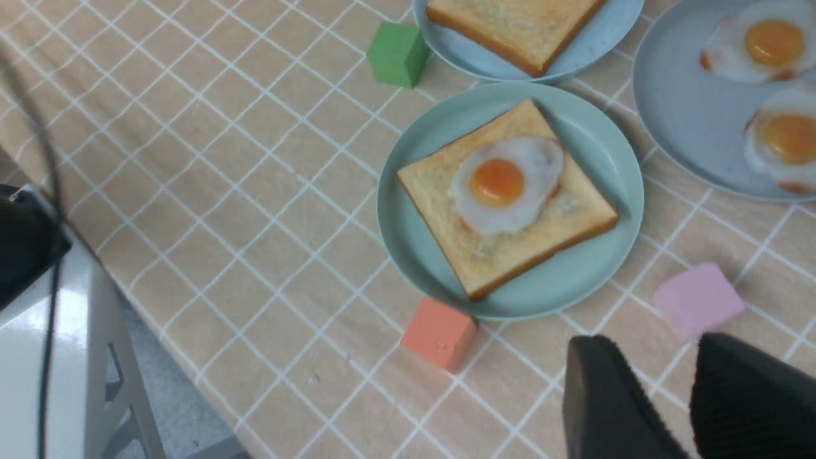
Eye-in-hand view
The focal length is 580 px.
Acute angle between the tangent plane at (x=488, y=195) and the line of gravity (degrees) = 75
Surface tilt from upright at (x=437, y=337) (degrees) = 87
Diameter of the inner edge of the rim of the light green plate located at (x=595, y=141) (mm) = 177
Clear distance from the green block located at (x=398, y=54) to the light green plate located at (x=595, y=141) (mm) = 33
